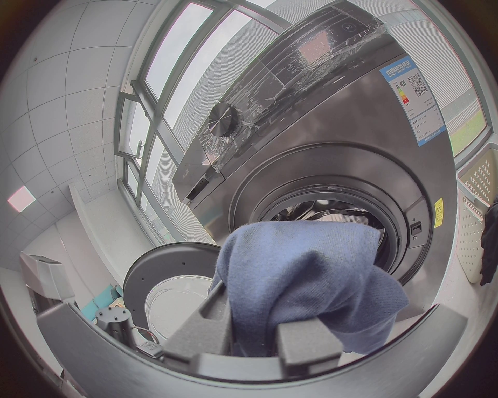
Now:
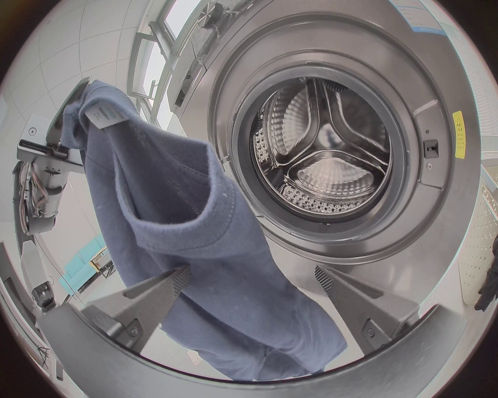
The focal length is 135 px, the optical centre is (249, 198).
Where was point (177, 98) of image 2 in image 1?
[189, 193]
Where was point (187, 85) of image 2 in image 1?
[202, 185]
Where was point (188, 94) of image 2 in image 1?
[203, 193]
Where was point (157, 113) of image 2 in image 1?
[145, 173]
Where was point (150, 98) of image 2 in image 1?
[138, 157]
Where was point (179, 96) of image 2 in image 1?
[192, 192]
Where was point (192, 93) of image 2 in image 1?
[208, 194]
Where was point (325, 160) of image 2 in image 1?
[324, 217]
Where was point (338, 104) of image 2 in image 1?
hidden
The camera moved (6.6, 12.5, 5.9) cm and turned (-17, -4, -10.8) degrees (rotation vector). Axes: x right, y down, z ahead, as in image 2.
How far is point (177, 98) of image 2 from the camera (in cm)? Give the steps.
In image 1: (189, 193)
Lens distortion: too large to triangulate
Depth by eye ≈ 28.2 cm
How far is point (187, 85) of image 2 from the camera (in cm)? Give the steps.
In image 1: (202, 185)
Lens distortion: too large to triangulate
Depth by eye ≈ 24.0 cm
